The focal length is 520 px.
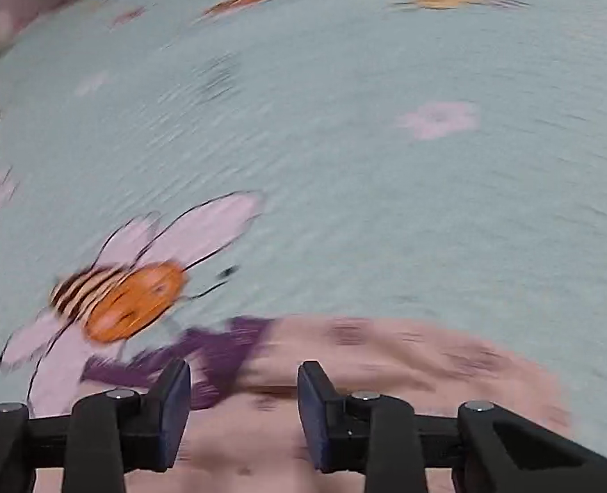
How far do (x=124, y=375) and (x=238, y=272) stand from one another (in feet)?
0.28

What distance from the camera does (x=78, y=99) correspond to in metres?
0.61

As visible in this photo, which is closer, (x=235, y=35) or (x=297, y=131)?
(x=297, y=131)

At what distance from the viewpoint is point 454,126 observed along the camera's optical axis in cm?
32.4

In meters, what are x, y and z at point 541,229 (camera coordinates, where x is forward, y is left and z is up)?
(0.241, -0.120, 0.009)

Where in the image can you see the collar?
(218, 343)

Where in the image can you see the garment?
(386, 359)

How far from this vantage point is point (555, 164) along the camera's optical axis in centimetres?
27.0

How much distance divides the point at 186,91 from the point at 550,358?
0.43m

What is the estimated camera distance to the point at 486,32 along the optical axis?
1.347 ft

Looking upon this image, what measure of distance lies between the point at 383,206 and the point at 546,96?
150 mm

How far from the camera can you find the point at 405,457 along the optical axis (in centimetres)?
7.6

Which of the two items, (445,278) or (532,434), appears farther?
(445,278)

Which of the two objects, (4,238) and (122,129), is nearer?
(4,238)

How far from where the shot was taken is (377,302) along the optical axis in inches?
9.55

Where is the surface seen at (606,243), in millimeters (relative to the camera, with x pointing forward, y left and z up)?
(221, -148, 1)

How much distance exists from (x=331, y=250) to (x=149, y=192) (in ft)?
0.56

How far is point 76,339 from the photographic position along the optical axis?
28.5 cm

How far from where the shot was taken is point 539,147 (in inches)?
11.22
